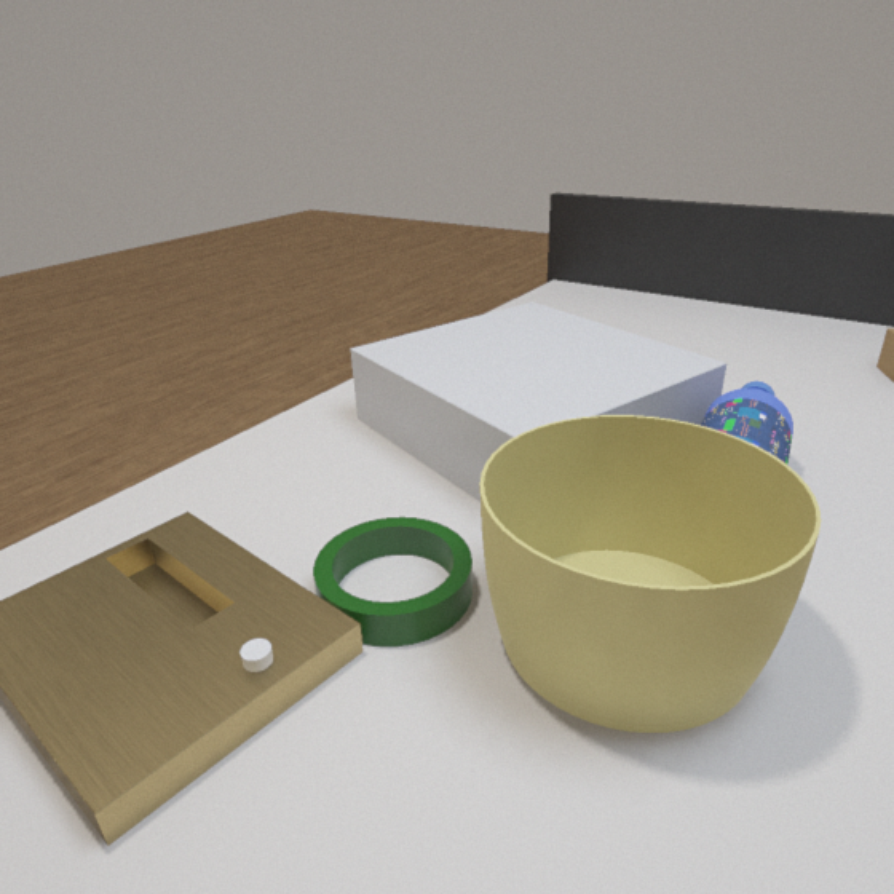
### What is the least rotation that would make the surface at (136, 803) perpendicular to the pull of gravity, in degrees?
Roughly 90 degrees.

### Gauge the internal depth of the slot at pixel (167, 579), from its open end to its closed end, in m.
Roughly 0.021 metres.

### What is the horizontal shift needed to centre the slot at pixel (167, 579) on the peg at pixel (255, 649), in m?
Roughly 0.101 metres.

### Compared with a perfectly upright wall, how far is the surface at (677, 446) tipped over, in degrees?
Roughly 2 degrees.

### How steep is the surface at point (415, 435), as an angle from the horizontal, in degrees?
Roughly 90 degrees.

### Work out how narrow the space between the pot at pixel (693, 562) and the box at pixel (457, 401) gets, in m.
Roughly 0.032 metres.

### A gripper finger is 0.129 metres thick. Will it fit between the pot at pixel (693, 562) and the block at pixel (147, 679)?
No.

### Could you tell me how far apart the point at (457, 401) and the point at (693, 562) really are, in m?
Roughly 0.203 metres.

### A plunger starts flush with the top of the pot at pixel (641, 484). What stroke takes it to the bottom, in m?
Roughly 0.094 metres.

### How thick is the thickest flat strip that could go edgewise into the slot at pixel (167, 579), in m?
Roughly 0.029 metres.

